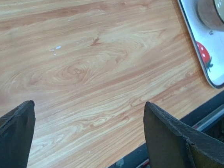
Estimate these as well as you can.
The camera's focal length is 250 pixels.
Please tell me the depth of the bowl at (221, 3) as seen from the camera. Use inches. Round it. The camera is separated from the bowl at (221, 3) by 23 inches.
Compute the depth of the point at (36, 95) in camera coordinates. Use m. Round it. Measured from the camera, the point at (36, 95) is 0.37 meters away.
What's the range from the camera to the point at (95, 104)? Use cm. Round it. The point at (95, 104) has a depth from the camera of 43 centimeters.
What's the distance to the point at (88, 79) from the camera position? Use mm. The point at (88, 79) lies at roughly 426 millimeters from the camera.
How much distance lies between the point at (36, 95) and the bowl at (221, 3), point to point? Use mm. Straight-line distance, the point at (36, 95) to the bowl at (221, 3): 464 millimeters.
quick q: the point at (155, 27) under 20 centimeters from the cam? No.
